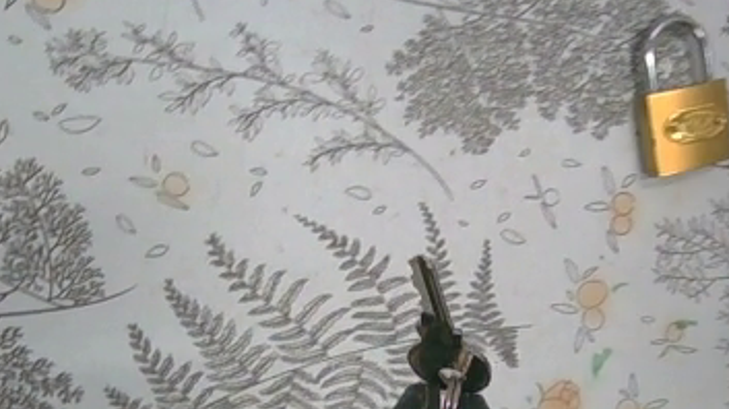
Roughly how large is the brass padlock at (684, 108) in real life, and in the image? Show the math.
Physical size ≈ 5.9 cm
Endpoints: (676, 15), (690, 169)
Size in pixels = √((690 − 676)² + (169 − 15)²) = 155 px
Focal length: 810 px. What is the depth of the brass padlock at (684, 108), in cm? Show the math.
Distance = focal length × physical size / size in pixels = 810 × 5.9 / 155 = 30.8 cm
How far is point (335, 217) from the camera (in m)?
0.27
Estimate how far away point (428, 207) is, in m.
0.28
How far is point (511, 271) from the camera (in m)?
0.30
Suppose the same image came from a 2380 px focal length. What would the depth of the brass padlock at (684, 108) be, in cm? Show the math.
Distance = focal length × physical size / size in pixels = 2380 × 5.9 / 155 = 90.6 cm
